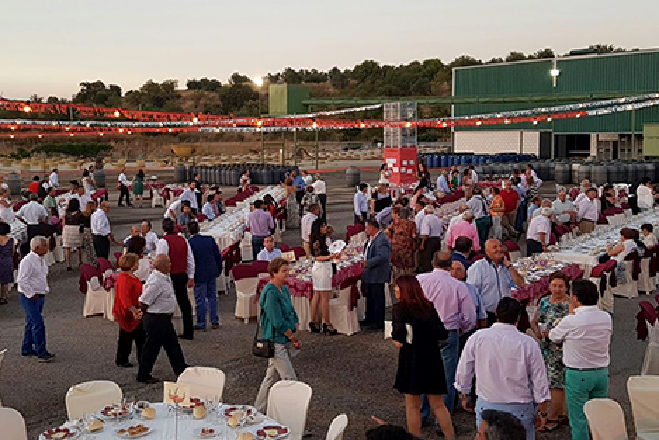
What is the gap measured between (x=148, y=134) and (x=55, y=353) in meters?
66.0

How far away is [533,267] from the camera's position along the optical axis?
11338 mm

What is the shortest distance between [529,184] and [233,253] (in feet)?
36.7

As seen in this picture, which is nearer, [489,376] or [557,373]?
[489,376]

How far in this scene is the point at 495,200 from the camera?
16.1 meters

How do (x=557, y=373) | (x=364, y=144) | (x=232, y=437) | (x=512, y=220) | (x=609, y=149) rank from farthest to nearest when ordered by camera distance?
(x=364, y=144) → (x=609, y=149) → (x=512, y=220) → (x=557, y=373) → (x=232, y=437)

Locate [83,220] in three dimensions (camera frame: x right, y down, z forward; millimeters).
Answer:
(-5009, 2, 15357)

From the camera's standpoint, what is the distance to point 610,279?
1211 cm

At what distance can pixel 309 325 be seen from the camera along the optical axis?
10780 millimetres

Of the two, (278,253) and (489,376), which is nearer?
(489,376)

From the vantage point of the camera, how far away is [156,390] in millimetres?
8278

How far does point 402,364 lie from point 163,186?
76.0 feet

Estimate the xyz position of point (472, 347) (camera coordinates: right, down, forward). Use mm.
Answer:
(1009, 904, 5524)

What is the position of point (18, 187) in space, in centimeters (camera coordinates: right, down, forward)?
(-1355, -140, 3270)

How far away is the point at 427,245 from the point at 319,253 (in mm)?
1877

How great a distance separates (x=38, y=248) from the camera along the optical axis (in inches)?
357

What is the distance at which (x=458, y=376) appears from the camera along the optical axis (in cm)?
564

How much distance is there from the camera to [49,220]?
16730 mm

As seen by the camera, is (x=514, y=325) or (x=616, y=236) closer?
(x=514, y=325)

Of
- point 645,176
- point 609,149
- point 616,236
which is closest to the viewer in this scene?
point 616,236

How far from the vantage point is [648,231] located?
13277 mm

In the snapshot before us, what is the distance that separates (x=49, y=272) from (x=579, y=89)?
114ft

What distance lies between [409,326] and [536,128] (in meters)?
42.5
